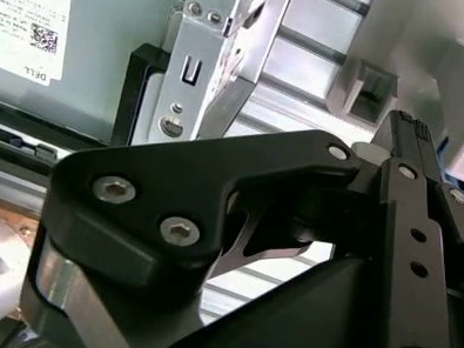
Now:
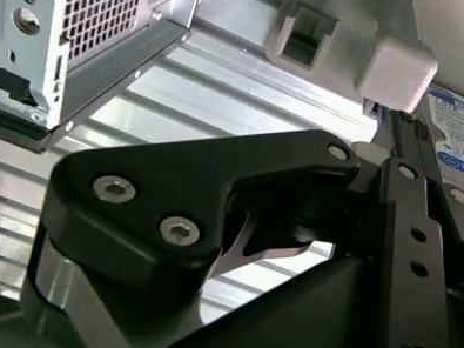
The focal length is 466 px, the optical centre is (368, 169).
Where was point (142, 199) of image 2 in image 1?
on the gripper
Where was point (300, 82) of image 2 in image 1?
[356, 131]
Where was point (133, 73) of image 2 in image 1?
hidden
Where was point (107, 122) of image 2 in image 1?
hidden
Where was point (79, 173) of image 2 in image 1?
on the gripper
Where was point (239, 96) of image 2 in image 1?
hidden
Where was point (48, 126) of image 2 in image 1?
hidden
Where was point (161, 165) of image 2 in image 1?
on the gripper
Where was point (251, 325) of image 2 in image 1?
on the gripper
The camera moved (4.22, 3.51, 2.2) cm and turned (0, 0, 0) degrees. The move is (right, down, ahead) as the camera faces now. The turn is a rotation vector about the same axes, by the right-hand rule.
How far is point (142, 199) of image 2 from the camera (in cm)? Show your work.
Match in image 1: it moves with the camera, so can't triangulate
Depth by eye ~ 7.5 cm
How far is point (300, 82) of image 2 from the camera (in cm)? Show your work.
Match in image 1: (356, 131)
Lens distortion: small
With the camera's turn undone = (356, 131) rotated by (0, 0, 0) degrees = (356, 131)
Disparity in x = 356 - 300 = 56 px
Pixels from centre = 356 - 368 = -12 px
Depth = (focal length * move right - pixels from centre * move ahead) / disparity = (466 * 4.22 - (-12) * 2.2) / 56 = (1966.52 - (-26.4)) / 56 = 1992.92 / 56 = 35.6 cm
